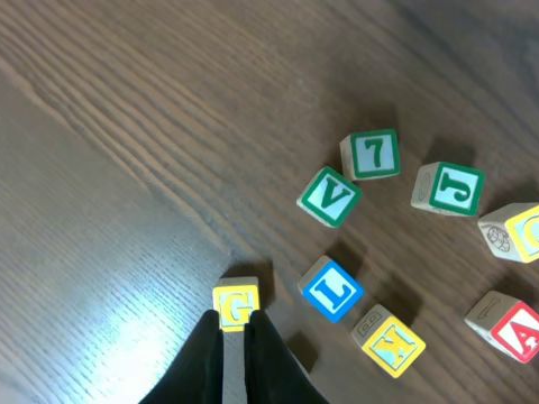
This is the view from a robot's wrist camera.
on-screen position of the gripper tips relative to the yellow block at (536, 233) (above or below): below
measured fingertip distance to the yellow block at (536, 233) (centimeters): 23
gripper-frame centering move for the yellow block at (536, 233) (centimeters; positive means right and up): (19, -5)
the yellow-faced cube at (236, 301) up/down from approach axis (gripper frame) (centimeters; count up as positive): -9
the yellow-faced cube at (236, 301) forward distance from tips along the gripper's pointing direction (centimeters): 12
